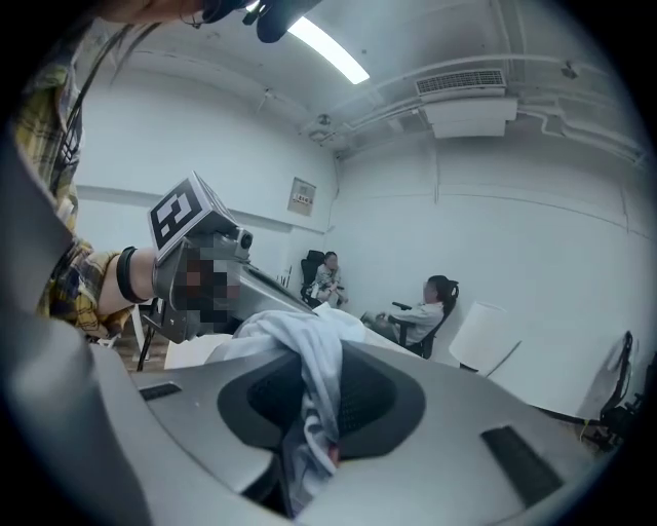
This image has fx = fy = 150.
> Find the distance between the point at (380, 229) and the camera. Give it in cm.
The camera is 202.5 cm from the point at (380, 229).
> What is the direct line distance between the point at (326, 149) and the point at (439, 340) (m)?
My estimate is 3.260 m.
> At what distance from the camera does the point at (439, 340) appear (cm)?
Somewhere near 135.9 cm.
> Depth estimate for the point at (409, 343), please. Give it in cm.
116.6 cm.
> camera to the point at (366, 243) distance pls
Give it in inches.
The depth is 84.9 in.
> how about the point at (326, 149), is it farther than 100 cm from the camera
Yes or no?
Yes
